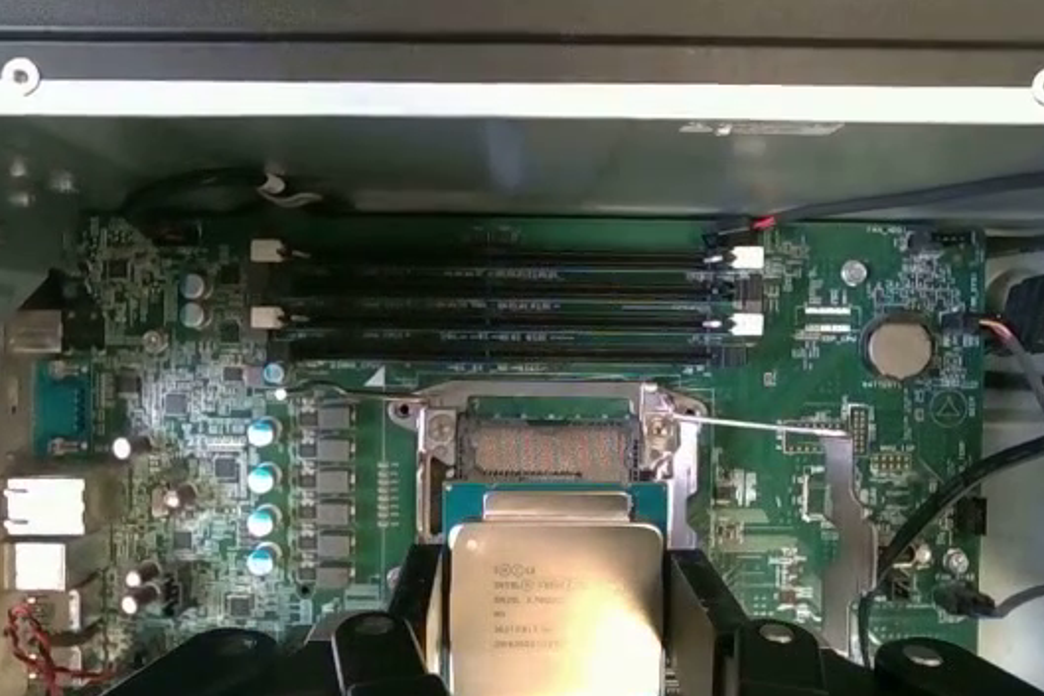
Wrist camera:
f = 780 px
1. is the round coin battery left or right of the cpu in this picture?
right
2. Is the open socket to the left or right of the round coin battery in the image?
left
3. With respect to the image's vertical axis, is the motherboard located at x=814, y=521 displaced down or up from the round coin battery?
down
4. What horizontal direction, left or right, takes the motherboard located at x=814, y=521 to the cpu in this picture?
left
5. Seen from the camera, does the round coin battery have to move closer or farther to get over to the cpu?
closer
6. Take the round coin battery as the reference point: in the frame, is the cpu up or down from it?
down
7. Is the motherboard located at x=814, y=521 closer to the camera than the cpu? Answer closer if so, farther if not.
farther
